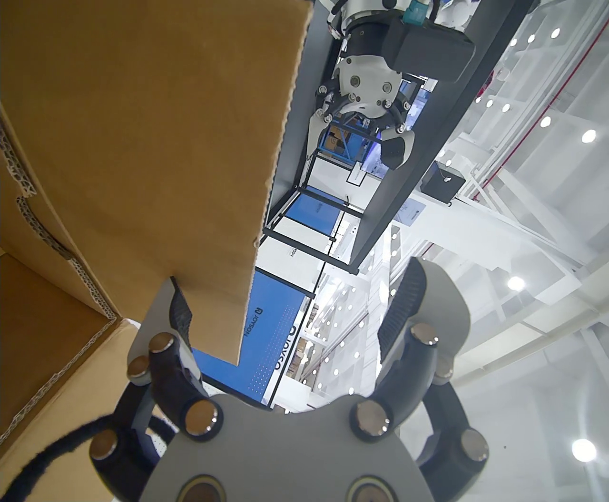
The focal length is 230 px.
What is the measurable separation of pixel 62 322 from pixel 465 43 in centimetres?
40.9

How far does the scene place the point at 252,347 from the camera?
7.547ft

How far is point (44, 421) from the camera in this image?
16.2 centimetres

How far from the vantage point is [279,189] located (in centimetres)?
77.9

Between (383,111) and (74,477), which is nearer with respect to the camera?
(74,477)

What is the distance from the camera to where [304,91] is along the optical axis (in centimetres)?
54.7

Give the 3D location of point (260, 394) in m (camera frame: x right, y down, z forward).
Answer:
(-0.293, 1.262, 2.040)

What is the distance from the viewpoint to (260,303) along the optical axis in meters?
2.652

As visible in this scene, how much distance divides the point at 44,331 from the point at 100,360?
0.169 feet

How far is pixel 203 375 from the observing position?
2.025 m

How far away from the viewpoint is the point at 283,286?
290.0 cm

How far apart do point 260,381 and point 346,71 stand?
2.356 metres

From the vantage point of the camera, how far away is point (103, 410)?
0.673 feet

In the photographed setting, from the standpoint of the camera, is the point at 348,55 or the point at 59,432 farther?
the point at 348,55

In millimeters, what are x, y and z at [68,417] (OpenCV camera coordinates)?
(-186, 136, 178)

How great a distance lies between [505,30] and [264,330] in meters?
2.540

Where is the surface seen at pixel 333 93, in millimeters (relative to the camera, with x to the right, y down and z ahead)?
(47, -185, 256)

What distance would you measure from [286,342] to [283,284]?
0.739 m

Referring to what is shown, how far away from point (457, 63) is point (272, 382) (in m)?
2.421

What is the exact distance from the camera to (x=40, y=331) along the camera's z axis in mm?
184
